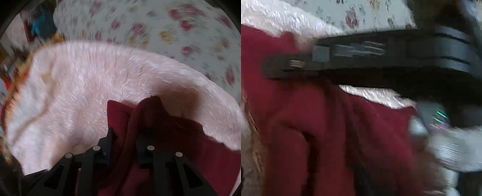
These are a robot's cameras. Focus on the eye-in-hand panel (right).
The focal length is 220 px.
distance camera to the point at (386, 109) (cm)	37
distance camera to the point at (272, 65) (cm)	16
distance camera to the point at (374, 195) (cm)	9
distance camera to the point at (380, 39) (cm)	10
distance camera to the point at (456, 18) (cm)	10
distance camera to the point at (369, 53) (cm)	10
